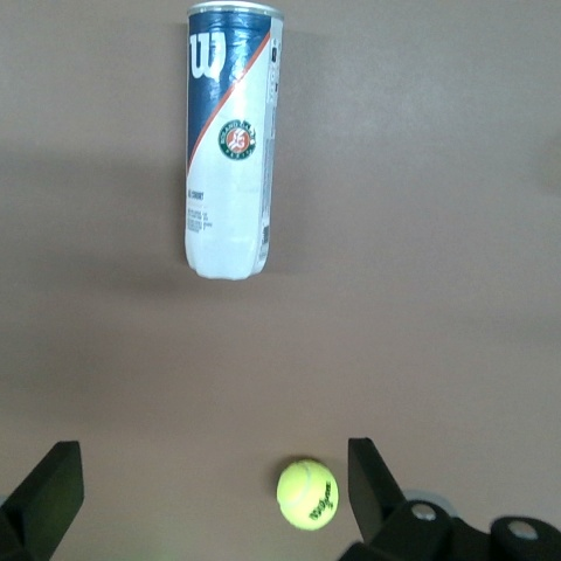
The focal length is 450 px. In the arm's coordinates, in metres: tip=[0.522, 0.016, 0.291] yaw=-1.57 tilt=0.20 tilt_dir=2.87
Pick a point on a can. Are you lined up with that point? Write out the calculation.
Can: at (234, 46)
Where the gripper would land: (244, 269)
Error right in the picture ≈ -0.006 m
Error up in the picture ≈ 0.172 m
Picture right, in the arm's axes = (cos(yaw), sin(yaw)) = (cos(-1.57), sin(-1.57)) = (0.001, -1.000)
Picture up, in the arm's axes = (-sin(yaw), cos(yaw)) = (1.000, 0.001)
Move = error right * picture right + error up * picture up = -0.006 * (0.001, -1.000) + 0.172 * (1.000, 0.001) = (0.172, 0.006) m
Target = tip + move = (0.522, 0.016) + (0.172, 0.006) = (0.694, 0.022) m
Distance to move = sqrt(0.172^2 + 0.006^2) = 0.172 m
Lined up (within 0.02 m)? 0.172 >= 0.02, so no
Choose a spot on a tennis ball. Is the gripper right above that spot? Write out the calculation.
Tennis ball: at (306, 487)
Where the gripper would land: (244, 269)
Error right in the picture ≈ 0.062 m
Error up in the picture ≈ -0.247 m
Picture right, in the arm's axes = (cos(yaw), sin(yaw)) = (cos(-1.57), sin(-1.57)) = (0.001, -1.000)
Picture up, in the arm's axes = (-sin(yaw), cos(yaw)) = (1.000, 0.001)
Move = error right * picture right + error up * picture up = 0.062 * (0.001, -1.000) + (-0.247) * (1.000, 0.001) = (-0.247, -0.062) m
Target = tip + move = (0.522, 0.016) + (-0.247, -0.062) = (0.275, -0.046) m
Distance to move = sqrt((-0.247)^2 + (-0.062)^2) = 0.255 m
Lined up (within 0.02 m)? 0.255 >= 0.02, so no
